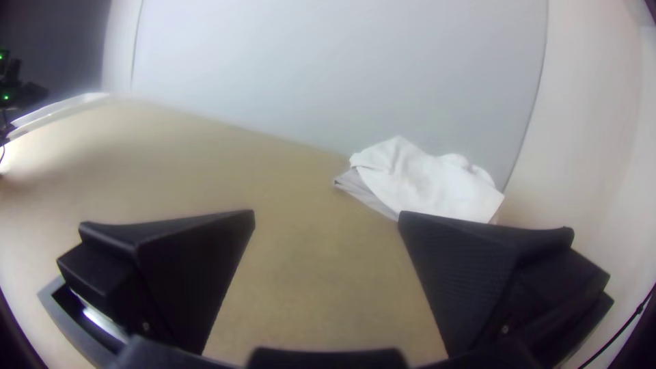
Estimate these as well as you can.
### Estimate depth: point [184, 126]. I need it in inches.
21 in from the camera.

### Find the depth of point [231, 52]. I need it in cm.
Close to 75 cm.

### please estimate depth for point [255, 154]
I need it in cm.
47 cm.

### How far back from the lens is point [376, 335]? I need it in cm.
About 17 cm from the camera.

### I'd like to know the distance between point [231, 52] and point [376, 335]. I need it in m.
That's roughly 0.89 m.

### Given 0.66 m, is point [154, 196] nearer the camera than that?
Yes

